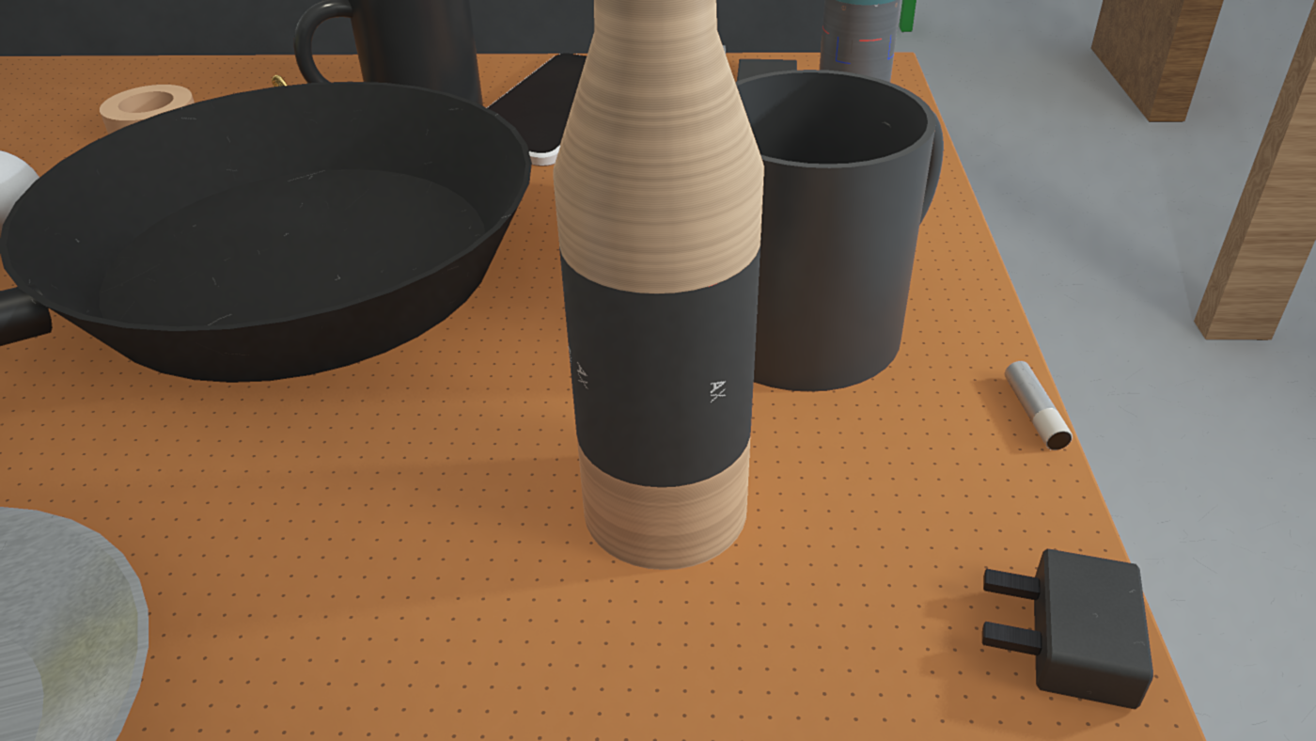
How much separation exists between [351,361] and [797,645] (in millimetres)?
232

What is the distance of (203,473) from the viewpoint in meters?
0.40

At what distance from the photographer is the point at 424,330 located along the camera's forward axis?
46.3 cm

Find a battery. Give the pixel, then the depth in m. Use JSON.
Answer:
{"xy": [1038, 406], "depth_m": 0.403}

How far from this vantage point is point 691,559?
35.2 cm

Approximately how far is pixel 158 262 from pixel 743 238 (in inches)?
13.94

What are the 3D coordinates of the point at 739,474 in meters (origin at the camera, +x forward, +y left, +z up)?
(0.344, -0.027, -0.035)

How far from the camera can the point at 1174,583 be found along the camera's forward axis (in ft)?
4.23

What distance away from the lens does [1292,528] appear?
135.6cm

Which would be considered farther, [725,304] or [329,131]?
[329,131]

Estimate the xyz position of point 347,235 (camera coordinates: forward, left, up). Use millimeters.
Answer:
(527, 160, 69)

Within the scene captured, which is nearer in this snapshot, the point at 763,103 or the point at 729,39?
the point at 763,103

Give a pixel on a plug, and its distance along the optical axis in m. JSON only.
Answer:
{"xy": [1080, 627], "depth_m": 0.309}

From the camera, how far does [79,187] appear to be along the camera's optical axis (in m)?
0.51

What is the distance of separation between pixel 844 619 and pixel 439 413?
0.18m

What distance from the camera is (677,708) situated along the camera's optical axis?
31.1cm

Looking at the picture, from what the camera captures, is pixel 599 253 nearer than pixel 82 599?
Yes

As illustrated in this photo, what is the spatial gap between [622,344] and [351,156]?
1.153 feet

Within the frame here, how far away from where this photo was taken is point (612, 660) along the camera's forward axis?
32.5 centimetres
